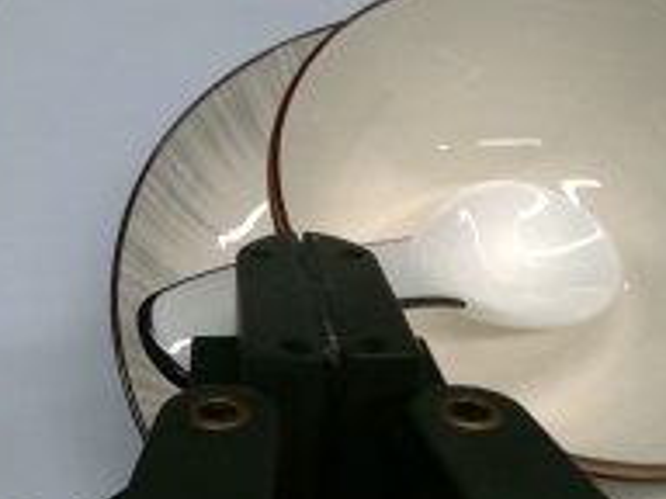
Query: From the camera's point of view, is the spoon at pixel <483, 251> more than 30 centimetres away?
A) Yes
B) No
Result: B
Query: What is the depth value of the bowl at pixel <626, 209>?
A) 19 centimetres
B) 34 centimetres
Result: A
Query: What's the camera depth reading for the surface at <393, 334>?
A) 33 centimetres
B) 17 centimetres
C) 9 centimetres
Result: C
